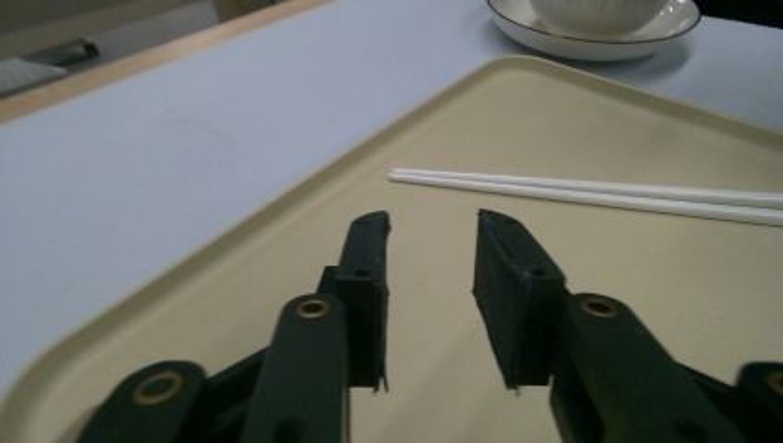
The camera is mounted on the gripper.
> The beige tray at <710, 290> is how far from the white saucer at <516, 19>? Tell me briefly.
roughly 27.8 cm
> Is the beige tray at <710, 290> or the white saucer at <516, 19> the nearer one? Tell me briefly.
The beige tray.
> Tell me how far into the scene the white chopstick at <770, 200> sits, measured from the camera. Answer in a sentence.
It's about 21.4 cm away.
